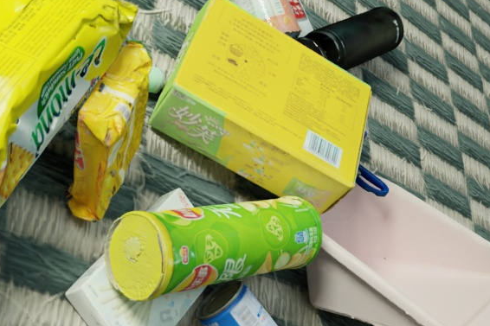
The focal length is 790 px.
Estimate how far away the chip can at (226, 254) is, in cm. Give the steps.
Edge pixels: (105, 260), (321, 238)
Real size across the line of sight ≈ 19.3 cm
Apparent size = √((321 - 105)² + (260 - 238)²) = 217 px
Distance from the camera = focal length × real size / apparent size = 790 × 19.3 / 217 = 70.3 cm
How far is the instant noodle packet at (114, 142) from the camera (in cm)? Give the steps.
Edge pixels: (125, 43), (94, 221)
Real size across the line of sight ≈ 15.2 cm
Apparent size = √((125 - 94)² + (221 - 43)²) = 181 px
Distance from the camera = focal length × real size / apparent size = 790 × 15.2 / 181 = 66.3 cm
